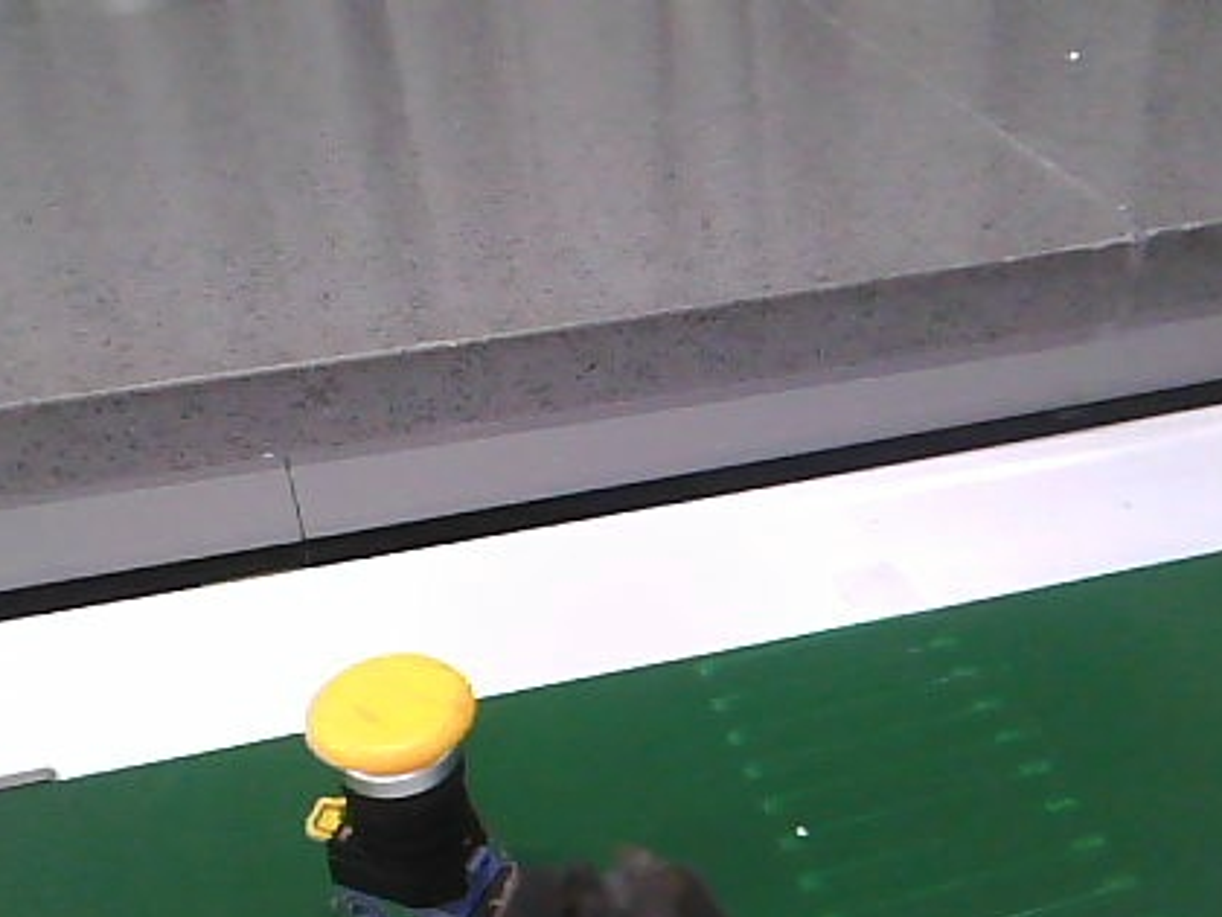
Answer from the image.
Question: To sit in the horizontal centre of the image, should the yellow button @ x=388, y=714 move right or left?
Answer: right

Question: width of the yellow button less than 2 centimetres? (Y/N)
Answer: N

